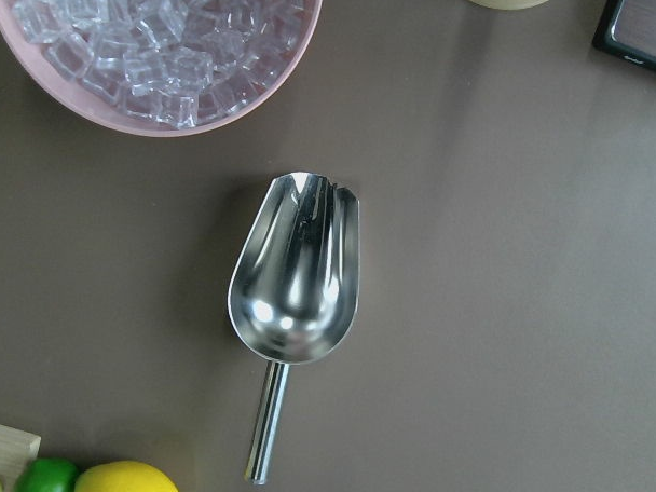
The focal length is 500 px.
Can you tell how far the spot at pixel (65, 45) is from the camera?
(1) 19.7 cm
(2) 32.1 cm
(2) 32.1 cm
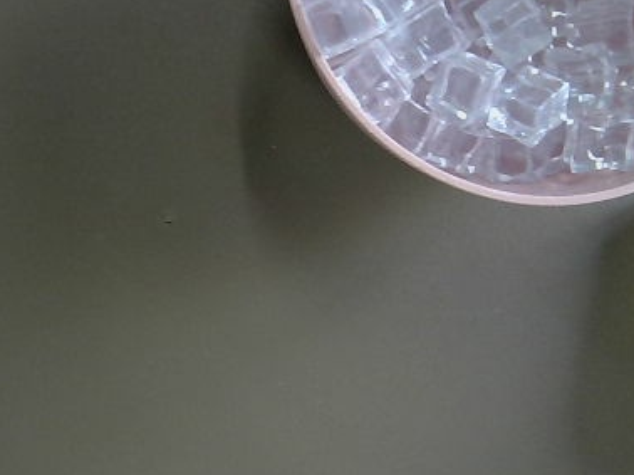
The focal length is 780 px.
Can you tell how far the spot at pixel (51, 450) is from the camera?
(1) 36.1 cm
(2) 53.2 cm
(1) 36.1 cm
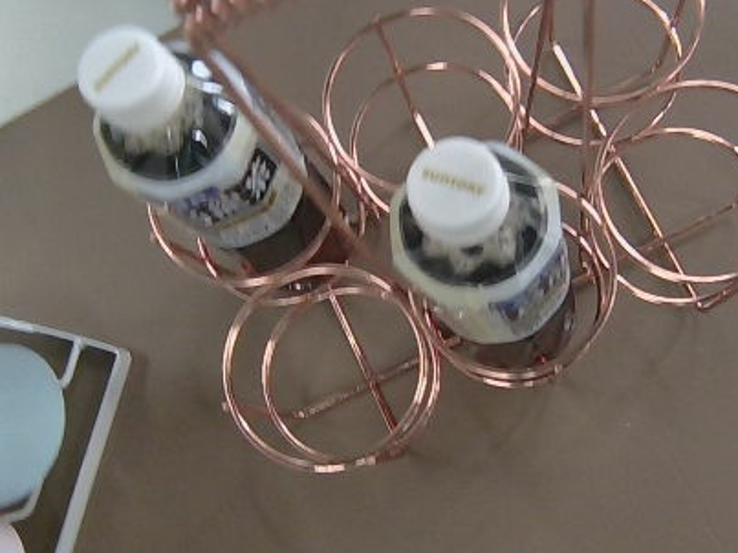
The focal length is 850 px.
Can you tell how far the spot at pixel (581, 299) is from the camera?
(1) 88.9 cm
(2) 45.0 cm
(2) 45.0 cm
